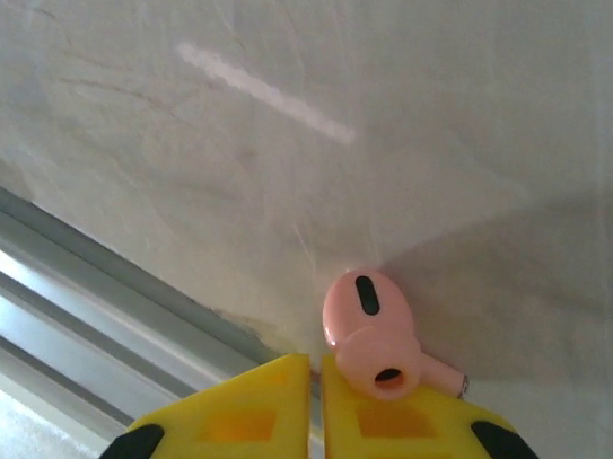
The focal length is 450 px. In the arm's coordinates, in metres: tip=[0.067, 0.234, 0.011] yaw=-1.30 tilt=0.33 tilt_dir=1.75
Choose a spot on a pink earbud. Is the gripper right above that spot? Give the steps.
Pink earbud: pixel (369, 327)
Where the gripper would land: (318, 367)
Gap right in the picture ~ 0.013 m
Gap up in the picture ~ 0.024 m
Picture right, in the arm's axes = (cos(yaw), sin(yaw)) = (cos(-1.30), sin(-1.30)) = (0.267, -0.964)
Picture up, in the arm's axes = (-sin(yaw), cos(yaw)) = (0.964, 0.267)
Move = gap right * picture right + gap up * picture up = 0.013 * (0.267, -0.964) + 0.024 * (0.964, 0.267) = (0.027, -0.006) m
Target = tip + move = (0.067, 0.234) + (0.027, -0.006) = (0.094, 0.228) m
Distance to move = sqrt(0.027**2 + (-0.006)**2) = 0.028 m
Lined up (within 0.02 m)? 0.028 >= 0.02, so no
